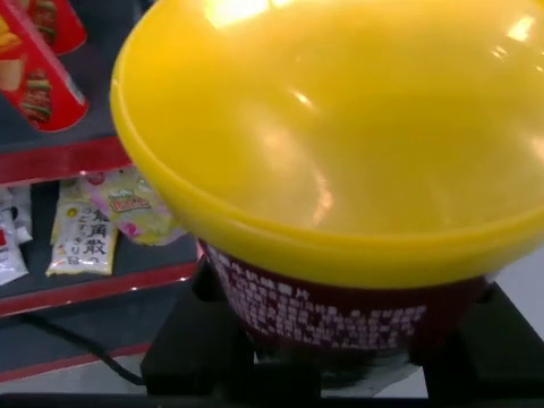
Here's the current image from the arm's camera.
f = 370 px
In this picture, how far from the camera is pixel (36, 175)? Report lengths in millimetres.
Roughly 457 mm.
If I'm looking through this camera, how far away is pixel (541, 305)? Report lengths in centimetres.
Its depth is about 121.6 cm.
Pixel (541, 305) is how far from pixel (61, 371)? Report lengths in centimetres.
Looks like 154.0 cm.
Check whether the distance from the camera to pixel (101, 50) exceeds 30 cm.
Yes
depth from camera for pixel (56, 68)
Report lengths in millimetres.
Pixel (56, 68) sits about 396 mm away.
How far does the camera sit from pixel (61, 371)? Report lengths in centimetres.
About 110.5 cm.
